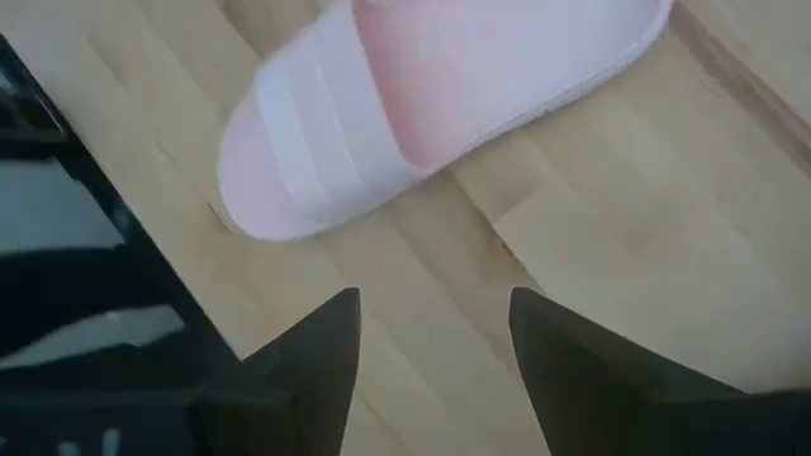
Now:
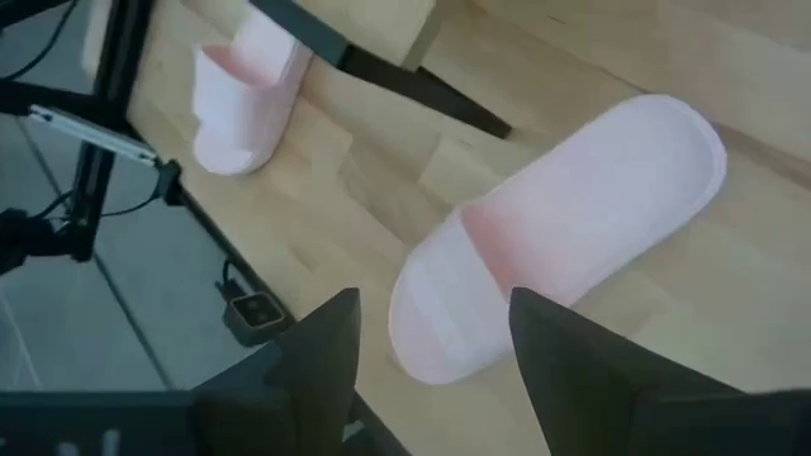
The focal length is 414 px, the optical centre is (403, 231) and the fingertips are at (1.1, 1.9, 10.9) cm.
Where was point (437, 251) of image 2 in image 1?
[306, 49]
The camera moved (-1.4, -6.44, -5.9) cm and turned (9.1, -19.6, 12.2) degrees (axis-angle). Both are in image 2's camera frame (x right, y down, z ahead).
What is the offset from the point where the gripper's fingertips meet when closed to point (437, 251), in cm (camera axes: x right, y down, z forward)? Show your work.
In image 1: (306, 49)
Lens distortion: small
With the camera's turn undone = (306, 49) rotated by (-9.1, 19.6, -12.2) degrees = (423, 135)
Parallax in y = 135 - 251 = -116 px
Pixels from centre = 135 - 231 = -96 px
Depth = (focal length * move down - pixels from centre * move ahead) / parallax = (414 * (-6.44) - (-96) * (-5.9)) / (-116) = (-2666.16 - 566.4) / (-116) = -3232.56 / (-116) = 27.9 cm
Right of the camera = (x - centre x) * depth / focal length = (437 - 403) * 27.9 / 414 = 2.3 cm
Down from the camera = (y - centre y) * depth / focal length = (251 - 231) * 27.9 / 414 = 1.3 cm
From the fingertips = (right, down, depth) - fingertips = (2.3, 1.3, 27.9) - (1.1, 1.9, 10.9) = (1.2, -0.6, 17.0) cm
Between the fingers? no
